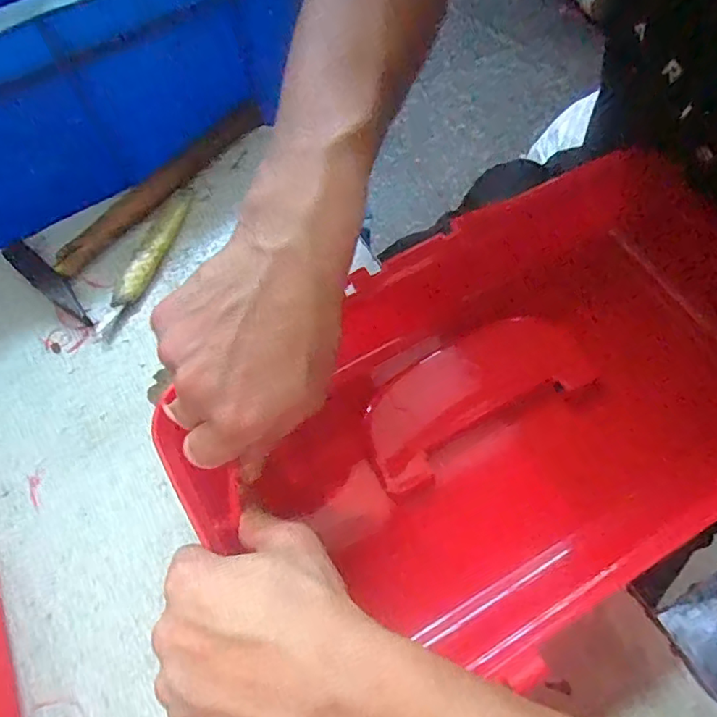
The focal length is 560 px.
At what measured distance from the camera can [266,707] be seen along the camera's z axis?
0.692 ft

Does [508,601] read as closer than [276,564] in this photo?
No

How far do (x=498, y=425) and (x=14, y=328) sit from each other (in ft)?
1.153

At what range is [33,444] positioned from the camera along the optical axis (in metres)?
0.372

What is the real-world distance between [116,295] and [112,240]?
2.04 inches

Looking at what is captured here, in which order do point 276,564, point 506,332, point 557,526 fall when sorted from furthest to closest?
point 506,332 → point 557,526 → point 276,564

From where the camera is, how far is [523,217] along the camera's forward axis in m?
0.363

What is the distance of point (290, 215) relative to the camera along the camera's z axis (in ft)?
0.817

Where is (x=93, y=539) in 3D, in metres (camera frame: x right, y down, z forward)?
(-0.162, 0.110, 0.344)

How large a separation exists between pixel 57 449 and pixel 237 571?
0.198 meters

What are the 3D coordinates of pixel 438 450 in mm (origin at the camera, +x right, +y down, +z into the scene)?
(53, 60, 371)

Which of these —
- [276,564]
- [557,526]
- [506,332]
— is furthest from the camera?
[506,332]

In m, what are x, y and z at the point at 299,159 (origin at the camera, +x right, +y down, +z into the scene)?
(-0.027, -0.093, 0.262)

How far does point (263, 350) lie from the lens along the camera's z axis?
244 mm

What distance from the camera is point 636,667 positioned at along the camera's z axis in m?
0.305

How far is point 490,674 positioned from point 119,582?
8.63 inches

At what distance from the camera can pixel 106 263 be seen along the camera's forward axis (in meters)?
0.423

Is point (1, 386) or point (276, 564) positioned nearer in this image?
point (276, 564)

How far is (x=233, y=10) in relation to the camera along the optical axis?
0.425m

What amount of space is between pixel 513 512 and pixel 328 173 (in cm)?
23.1

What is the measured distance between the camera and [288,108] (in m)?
0.277

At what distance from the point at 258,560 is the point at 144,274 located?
0.826ft

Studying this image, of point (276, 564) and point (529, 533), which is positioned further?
point (529, 533)
